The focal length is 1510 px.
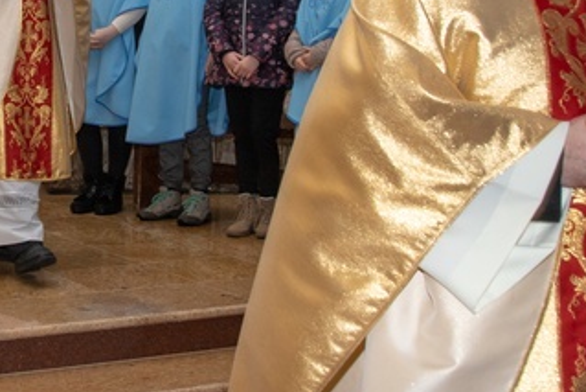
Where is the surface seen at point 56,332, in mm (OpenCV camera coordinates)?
(-799, 458, 5124)

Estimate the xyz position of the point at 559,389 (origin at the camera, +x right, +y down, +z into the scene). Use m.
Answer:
(0.50, 0.37, 2.86)

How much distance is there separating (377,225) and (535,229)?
11.6 inches

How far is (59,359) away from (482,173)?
2.73 m

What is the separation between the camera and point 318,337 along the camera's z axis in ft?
9.47

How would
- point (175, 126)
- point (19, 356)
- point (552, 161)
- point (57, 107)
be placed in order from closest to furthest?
point (552, 161)
point (19, 356)
point (57, 107)
point (175, 126)

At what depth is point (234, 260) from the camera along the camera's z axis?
6436 mm

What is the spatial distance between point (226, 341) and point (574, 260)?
2.77 meters

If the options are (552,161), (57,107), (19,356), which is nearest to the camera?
(552,161)

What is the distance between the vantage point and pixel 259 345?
9.92 feet

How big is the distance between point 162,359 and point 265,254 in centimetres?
233

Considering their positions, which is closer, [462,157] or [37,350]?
[462,157]

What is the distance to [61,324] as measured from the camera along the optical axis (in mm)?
5150

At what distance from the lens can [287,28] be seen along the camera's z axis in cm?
675

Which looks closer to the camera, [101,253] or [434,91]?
[434,91]

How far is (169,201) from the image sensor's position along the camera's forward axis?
749 cm

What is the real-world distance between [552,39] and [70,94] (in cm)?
351

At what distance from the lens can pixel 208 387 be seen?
4990 millimetres

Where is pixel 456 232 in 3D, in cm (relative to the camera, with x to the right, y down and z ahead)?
(30, 7, 278)

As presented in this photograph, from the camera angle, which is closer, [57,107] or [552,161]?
[552,161]

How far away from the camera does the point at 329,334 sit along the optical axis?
2.87 m

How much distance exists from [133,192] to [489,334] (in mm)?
5441

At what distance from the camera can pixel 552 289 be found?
2.87 m
